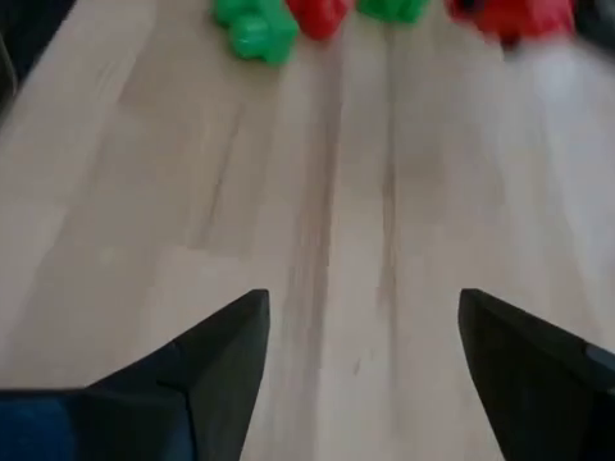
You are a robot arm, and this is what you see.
[request] The green block @ (259,19): how far in front of the fingers, along the direction the hand points? In meters, please. Just the number.
[reply] 0.220
[request] Must the end effector translate rightward to align with the green block @ (259,19)? Answer yes or no.
[reply] No.
